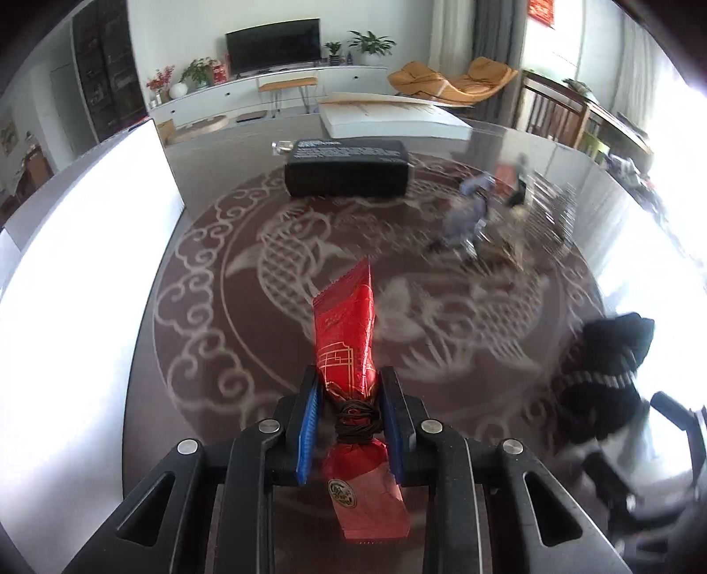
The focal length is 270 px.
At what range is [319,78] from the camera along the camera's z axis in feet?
6.077

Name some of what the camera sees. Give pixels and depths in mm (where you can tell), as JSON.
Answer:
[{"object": "open white box", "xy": [79, 265]}, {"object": "small glass bottle", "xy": [280, 147]}, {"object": "flat white box", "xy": [393, 119], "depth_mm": 301}, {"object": "red foil packet", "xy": [347, 318], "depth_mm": 112}, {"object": "black box", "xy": [347, 170], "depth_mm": 203}]

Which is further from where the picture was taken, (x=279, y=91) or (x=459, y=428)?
(x=279, y=91)

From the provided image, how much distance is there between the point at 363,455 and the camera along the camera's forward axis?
0.087 m

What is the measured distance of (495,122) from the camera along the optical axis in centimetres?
175.0

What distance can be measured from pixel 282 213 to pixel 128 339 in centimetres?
15.2

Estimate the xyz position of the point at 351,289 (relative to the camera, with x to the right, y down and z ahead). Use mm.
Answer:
(2, -7, 120)

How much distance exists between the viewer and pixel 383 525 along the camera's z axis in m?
0.075

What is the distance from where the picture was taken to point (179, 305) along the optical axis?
16.0 centimetres

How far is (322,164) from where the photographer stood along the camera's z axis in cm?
19.9

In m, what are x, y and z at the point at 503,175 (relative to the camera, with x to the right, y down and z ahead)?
(0.193, -0.160, 0.266)

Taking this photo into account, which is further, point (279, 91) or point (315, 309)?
point (279, 91)

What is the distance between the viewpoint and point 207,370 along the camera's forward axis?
0.441 ft

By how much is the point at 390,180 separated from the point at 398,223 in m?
0.041

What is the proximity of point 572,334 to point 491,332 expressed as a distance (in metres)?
0.073

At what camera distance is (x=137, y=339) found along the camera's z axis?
144mm

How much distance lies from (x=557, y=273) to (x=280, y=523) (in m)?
0.256
